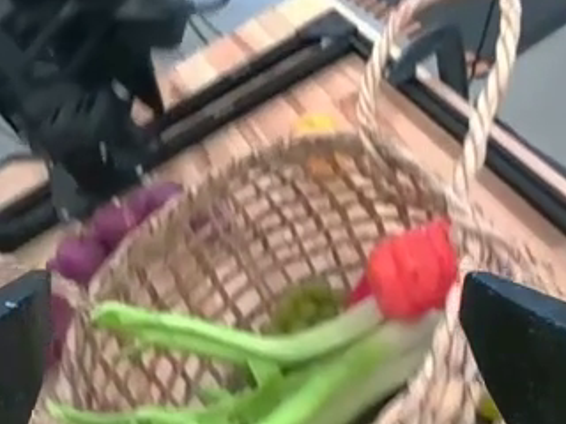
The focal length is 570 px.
Compared with the jaws, is the basket at pixel (280, 225) on the left or the right? Answer in JSON. Answer: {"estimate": "right"}
How far is the basket at pixel (280, 225) in front of your fingers, counting only the gripper's forward direction, in centimeters? Answer in JSON. Answer: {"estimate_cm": 34.4}
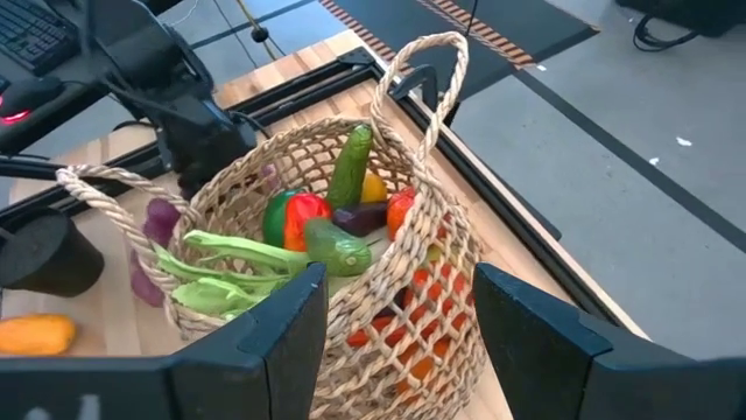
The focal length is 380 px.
Compared with the jaws, is the tan open-weave basket at pixel (368, 389) on the left or the right? Answer in JSON. Answer: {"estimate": "left"}
How far is the tan open-weave basket at pixel (368, 389) in front of your fingers, counting only the gripper's forward direction, in centimeters? Answer in JSON. Answer: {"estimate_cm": 12.9}
